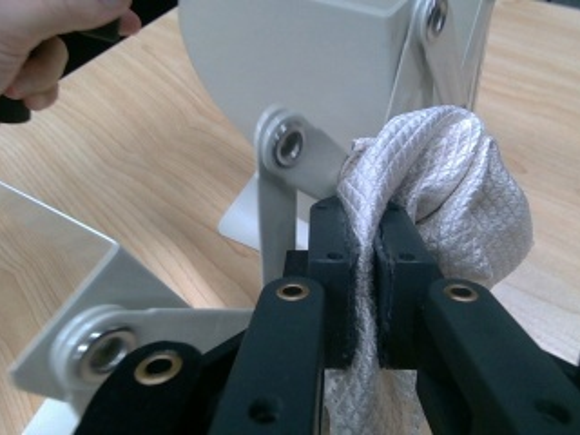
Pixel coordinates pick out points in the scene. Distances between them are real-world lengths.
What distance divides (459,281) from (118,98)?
396 millimetres

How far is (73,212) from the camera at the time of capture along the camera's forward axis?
31.5 cm

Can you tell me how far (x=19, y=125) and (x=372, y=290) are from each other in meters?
0.44

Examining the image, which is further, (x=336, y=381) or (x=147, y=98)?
(x=147, y=98)

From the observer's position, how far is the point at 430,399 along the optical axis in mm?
70

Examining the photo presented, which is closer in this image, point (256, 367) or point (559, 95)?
point (256, 367)

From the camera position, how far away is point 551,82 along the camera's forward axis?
0.875 feet

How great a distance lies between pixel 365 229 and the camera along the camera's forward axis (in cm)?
9.3

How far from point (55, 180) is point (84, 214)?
0.195 feet

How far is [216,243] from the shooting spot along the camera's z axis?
261 millimetres

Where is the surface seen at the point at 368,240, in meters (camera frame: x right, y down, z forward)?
(0.019, 0.005, 0.091)

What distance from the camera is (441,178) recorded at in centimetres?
10.7

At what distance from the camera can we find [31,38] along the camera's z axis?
0.18 metres

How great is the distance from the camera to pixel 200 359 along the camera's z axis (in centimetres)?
6.2

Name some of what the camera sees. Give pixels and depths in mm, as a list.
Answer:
- cloth (446, 182): 106 mm

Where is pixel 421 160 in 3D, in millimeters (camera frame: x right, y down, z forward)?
(38, -16, 111)

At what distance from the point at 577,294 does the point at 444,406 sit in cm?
16.7

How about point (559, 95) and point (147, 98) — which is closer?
point (559, 95)
